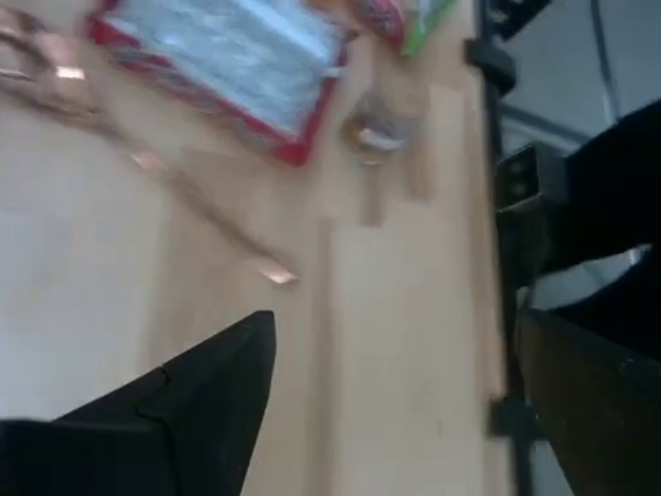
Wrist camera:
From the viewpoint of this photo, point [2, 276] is 21.8 cm away.
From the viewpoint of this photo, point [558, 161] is 31.5 cm away.
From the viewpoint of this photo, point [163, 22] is 24.9 cm away.
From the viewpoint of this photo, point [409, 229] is 31.3 cm away.
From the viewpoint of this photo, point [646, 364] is 7.2 cm away.
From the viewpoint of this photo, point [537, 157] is 31.0 cm away.
